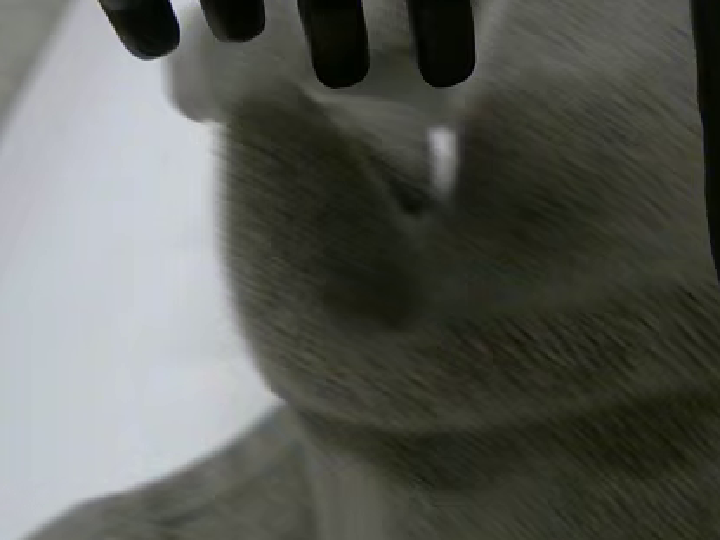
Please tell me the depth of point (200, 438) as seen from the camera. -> That's 347mm.
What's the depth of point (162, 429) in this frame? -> Estimated at 365mm.
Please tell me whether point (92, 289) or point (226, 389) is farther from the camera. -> Point (92, 289), by depth.
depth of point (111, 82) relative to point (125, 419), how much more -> Close to 221mm.
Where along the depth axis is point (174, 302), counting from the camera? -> Somewhere near 409mm.
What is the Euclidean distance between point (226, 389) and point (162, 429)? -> Just about 43mm.
